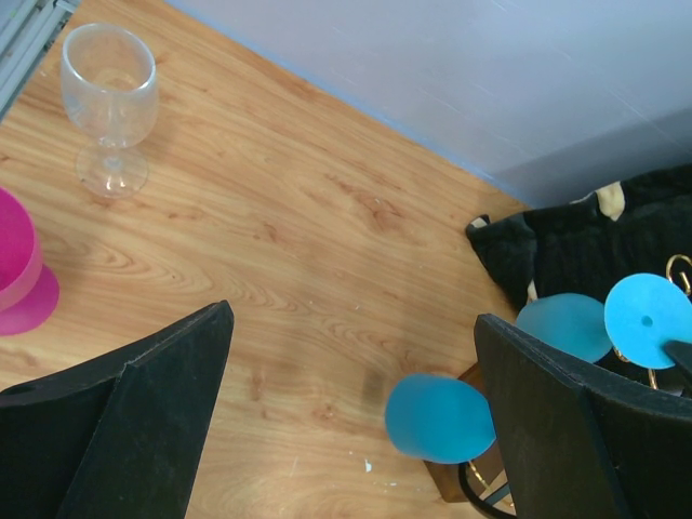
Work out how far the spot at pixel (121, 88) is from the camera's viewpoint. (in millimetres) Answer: Roughly 336 millimetres
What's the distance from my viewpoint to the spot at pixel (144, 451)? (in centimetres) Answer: Roughly 9 centimetres
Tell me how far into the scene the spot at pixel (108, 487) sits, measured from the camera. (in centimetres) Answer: Roughly 8 centimetres
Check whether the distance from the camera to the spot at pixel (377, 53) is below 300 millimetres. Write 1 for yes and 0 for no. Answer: 0
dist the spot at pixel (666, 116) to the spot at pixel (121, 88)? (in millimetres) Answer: Roughly 648 millimetres
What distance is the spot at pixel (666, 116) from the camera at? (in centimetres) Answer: Roughly 56 centimetres
